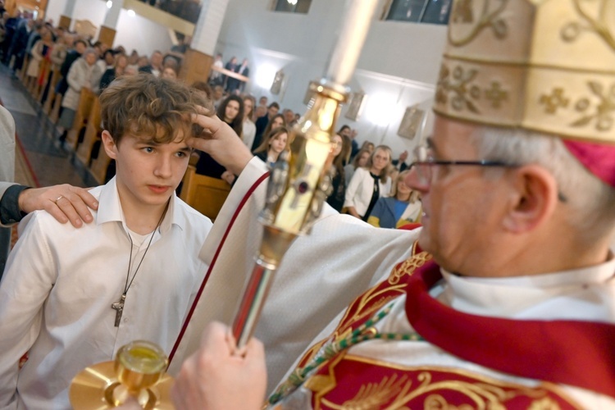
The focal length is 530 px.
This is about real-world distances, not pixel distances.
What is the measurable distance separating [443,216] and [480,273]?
0.12 metres

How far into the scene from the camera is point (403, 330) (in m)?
1.07

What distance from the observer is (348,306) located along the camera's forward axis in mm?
1438

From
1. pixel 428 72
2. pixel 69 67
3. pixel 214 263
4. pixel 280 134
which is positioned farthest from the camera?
pixel 428 72

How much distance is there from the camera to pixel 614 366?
2.76ft

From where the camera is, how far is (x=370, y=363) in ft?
3.44

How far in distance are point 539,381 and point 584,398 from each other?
0.21 feet

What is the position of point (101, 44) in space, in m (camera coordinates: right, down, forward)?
(-4.17, -3.24, 10.66)

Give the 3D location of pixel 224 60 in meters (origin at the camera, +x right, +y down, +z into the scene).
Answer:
(-3.08, -5.35, 19.48)

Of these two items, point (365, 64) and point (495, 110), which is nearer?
point (495, 110)

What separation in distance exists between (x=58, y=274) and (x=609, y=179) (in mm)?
1564

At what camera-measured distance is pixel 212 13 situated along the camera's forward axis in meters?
11.9

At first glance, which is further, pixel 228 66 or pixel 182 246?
pixel 228 66

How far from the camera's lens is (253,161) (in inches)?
67.1

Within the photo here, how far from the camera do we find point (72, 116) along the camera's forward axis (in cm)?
804

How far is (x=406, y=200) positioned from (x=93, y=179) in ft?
12.7

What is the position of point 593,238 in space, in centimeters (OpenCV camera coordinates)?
(47, 6, 87)

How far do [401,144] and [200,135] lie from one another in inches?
428

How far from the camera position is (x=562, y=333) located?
851mm

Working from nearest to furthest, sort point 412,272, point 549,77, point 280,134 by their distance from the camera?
point 549,77
point 412,272
point 280,134

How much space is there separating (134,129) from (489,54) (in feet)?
4.18

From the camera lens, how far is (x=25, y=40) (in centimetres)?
1294

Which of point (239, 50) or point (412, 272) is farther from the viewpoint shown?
point (239, 50)
